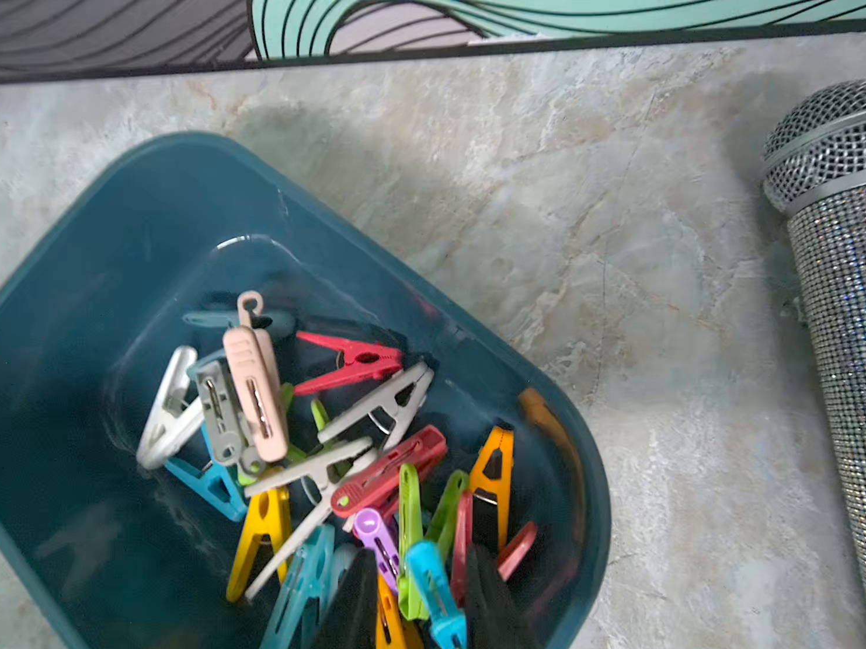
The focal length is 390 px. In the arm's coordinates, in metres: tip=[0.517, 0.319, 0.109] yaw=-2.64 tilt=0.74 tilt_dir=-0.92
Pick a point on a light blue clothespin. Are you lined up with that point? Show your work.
Light blue clothespin: at (435, 592)
Where the gripper would land, going straight down: (435, 524)
Offset right in the image ≈ 0.002 m
Offset up in the image ≈ -0.018 m
Image right, in the arm's axes = (cos(yaw), sin(yaw)) = (cos(-2.64), sin(-2.64)) = (-0.877, -0.481)
Image up, in the arm's axes = (-sin(yaw), cos(yaw)) = (0.481, -0.877)
Move = offset right × image right + offset up × image up = 0.002 × (-0.877, -0.481) + (-0.018) × (0.481, -0.877) = (-0.010, 0.015) m
Target = tip + move = (0.517, 0.319) + (-0.010, 0.015) = (0.507, 0.334) m
Distance to move = √((-0.010)² + 0.015²) = 0.018 m
Lined up (within 0.02 m)? 0.018 < 0.02, so yes
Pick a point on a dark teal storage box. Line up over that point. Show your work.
Dark teal storage box: at (84, 364)
Where the gripper would land, going straight down: (435, 524)
Offset right in the image ≈ -0.186 m
Offset up in the image ≈ 0.069 m
Image right, in the arm's axes = (cos(yaw), sin(yaw)) = (cos(-2.64), sin(-2.64)) = (-0.877, -0.481)
Image up, in the arm's axes = (-sin(yaw), cos(yaw)) = (0.481, -0.877)
Move = offset right × image right + offset up × image up = -0.186 × (-0.877, -0.481) + 0.069 × (0.481, -0.877) = (0.196, 0.029) m
Target = tip + move = (0.517, 0.319) + (0.196, 0.029) = (0.713, 0.348) m
Distance to move = √(0.196² + 0.029²) = 0.198 m
Lined up already (within 0.02 m)? 0.198 ≥ 0.02, so no
